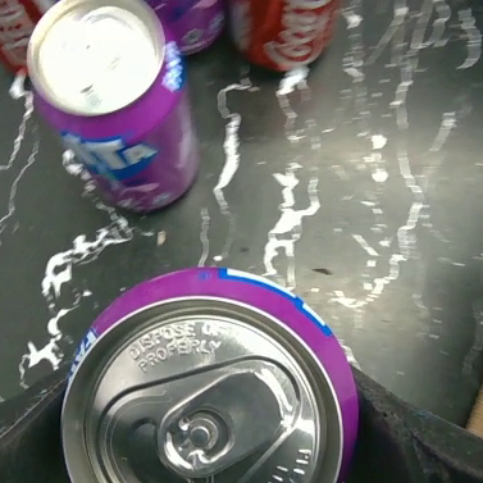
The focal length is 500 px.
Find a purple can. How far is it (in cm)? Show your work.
Position in the image: (105, 63)
Edge pixels: (42, 116), (186, 92)
Span in pixels = √((186 - 42)² + (116 - 92)²) = 146 px
Actual span ≈ 6.2 cm
Depth = focal length × actual span / span in pixels = 500 × 6.2 / 146 = 21.2 cm
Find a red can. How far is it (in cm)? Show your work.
Position in the image: (282, 35)
Edge pixels: (233, 35), (331, 35)
Span in pixels = 331 - 233 = 98 px
Actual span ≈ 5.7 cm
Depth = focal length × actual span / span in pixels = 500 × 5.7 / 98 = 29.1 cm
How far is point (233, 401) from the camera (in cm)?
10.0
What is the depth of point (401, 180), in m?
0.305
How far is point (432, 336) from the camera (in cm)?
29.5
